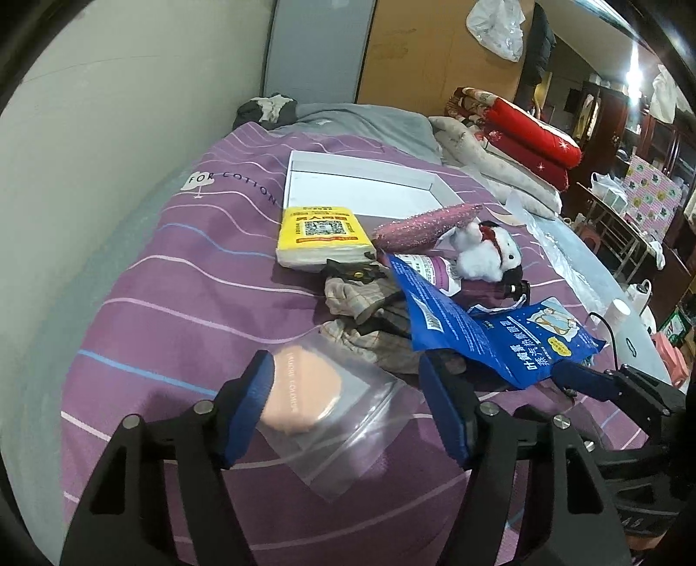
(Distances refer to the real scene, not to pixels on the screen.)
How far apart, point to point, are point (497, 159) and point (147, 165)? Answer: 0.994 metres.
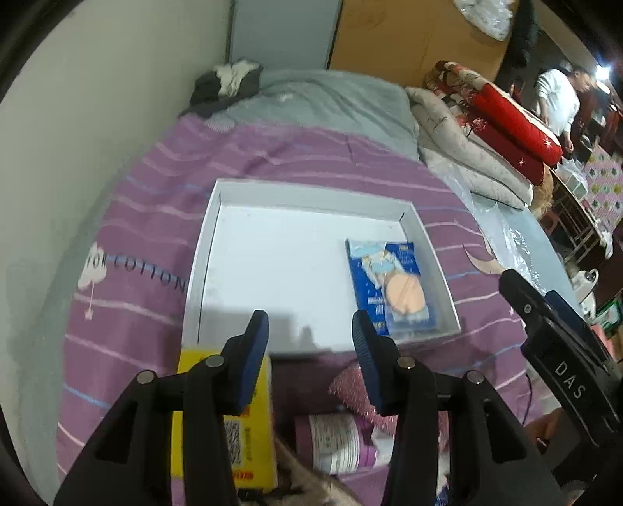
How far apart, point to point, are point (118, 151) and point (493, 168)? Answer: 1.045 metres.
